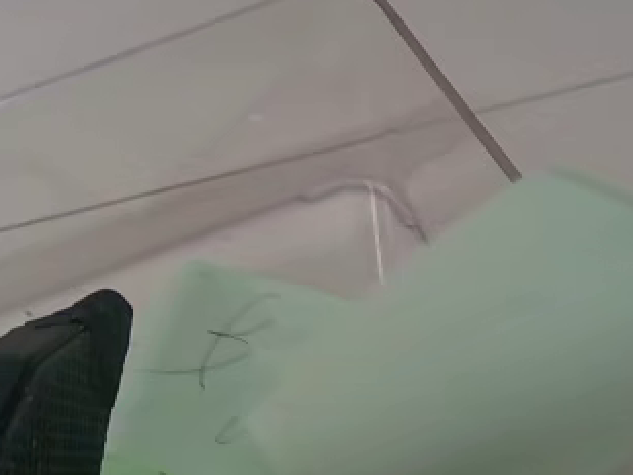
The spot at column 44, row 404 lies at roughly 7.4 centimeters from the camera.
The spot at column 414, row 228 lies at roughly 19.8 centimeters from the camera.
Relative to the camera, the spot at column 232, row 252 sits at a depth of 20.6 centimeters.
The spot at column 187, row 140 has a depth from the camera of 23.5 centimeters.
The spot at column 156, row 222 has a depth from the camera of 21.7 centimeters.
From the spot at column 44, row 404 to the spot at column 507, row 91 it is 18.4 centimeters.
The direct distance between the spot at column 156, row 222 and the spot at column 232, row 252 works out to 2.6 centimeters.
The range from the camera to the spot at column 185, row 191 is 22.2 centimeters.
